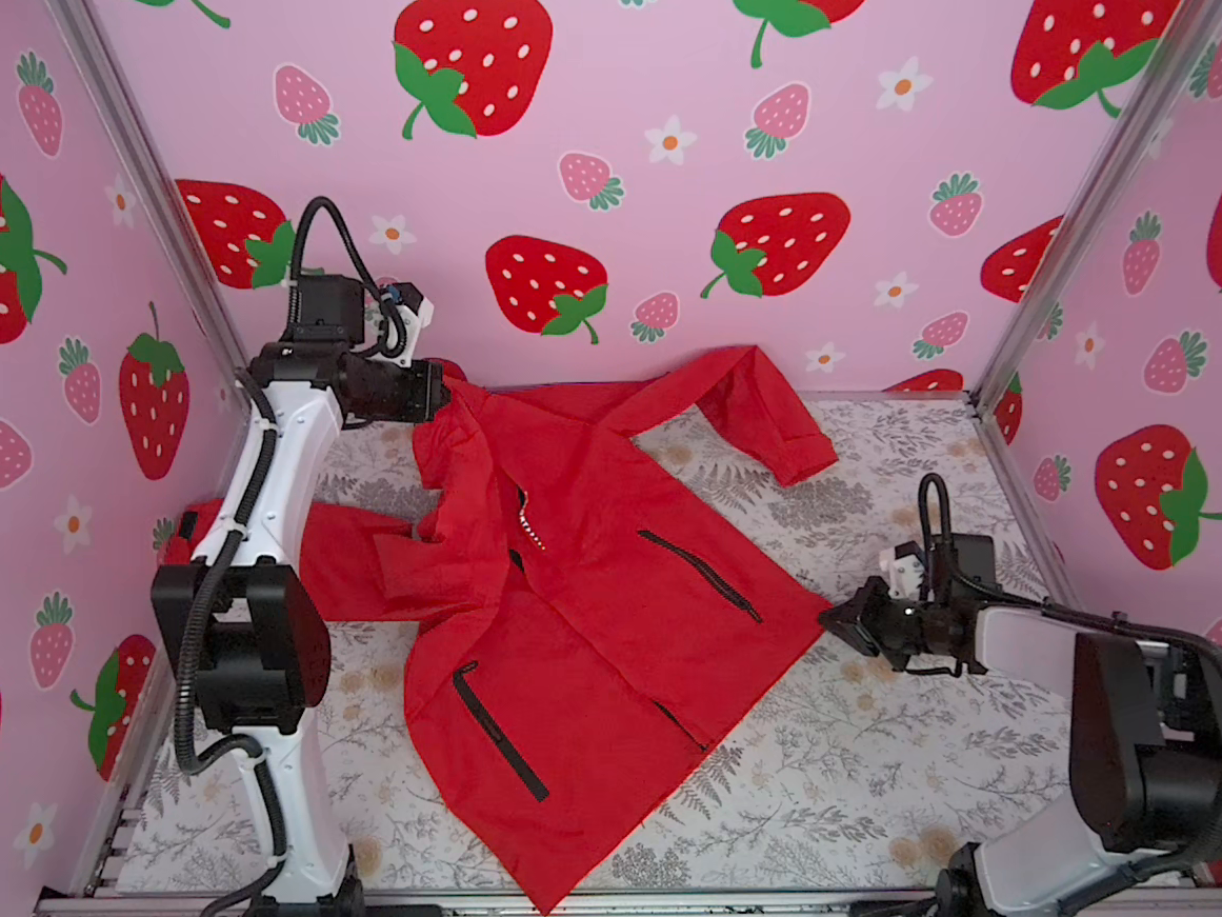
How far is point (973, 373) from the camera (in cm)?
125.4
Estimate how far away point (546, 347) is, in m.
1.18
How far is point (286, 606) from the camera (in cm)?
51.3
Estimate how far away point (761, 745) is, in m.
0.88
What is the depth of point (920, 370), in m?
1.24
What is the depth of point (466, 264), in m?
1.09
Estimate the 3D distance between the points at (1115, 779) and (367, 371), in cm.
67.5
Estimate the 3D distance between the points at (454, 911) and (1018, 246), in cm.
109.8
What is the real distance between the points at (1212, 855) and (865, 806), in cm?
39.9
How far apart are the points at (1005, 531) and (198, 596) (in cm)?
102.0
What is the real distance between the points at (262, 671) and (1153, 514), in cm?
97.2
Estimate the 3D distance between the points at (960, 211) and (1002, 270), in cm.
12.4
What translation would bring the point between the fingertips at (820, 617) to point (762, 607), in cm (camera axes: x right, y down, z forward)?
-6.5, -0.6, 3.1
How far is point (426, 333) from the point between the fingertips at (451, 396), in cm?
9.5
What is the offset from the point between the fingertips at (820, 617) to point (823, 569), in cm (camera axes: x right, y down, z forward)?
2.9, -5.0, 7.8
